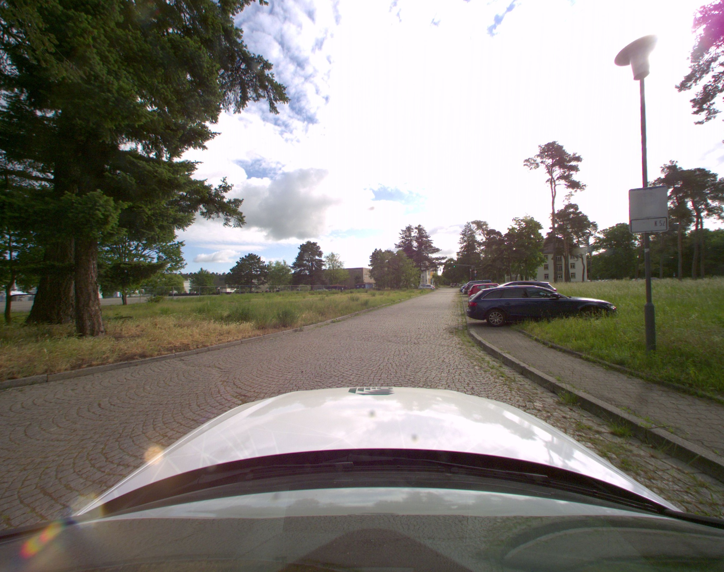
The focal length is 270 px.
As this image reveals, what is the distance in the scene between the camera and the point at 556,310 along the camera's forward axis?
907 cm

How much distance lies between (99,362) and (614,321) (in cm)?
1147

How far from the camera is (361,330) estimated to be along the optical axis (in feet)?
31.2

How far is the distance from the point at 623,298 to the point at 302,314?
13700 mm

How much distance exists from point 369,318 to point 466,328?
190 inches

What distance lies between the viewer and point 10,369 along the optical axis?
199 inches

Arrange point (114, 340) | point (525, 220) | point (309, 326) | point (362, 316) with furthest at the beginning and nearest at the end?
point (525, 220)
point (362, 316)
point (309, 326)
point (114, 340)

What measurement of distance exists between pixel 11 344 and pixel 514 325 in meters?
13.3

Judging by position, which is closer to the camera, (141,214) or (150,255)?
(141,214)

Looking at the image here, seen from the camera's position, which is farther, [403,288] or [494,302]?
[403,288]

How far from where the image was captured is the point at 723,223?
44922 millimetres

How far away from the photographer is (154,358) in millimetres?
6439

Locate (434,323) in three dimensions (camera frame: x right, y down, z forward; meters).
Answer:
(2.74, 1.58, 10.99)

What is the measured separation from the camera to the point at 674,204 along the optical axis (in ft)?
143

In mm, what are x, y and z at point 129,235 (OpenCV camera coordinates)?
(-6068, -1244, 6916)

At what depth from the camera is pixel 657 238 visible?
6843cm

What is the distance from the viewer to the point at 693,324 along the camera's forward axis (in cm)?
476

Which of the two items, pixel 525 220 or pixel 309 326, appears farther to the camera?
pixel 525 220

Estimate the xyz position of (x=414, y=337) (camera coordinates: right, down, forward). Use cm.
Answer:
(140, 156, 801)

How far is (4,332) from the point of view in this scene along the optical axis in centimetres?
705

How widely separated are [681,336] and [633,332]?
2.64 ft

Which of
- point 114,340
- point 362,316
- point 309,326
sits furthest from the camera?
point 362,316

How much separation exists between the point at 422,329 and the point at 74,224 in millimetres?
9560
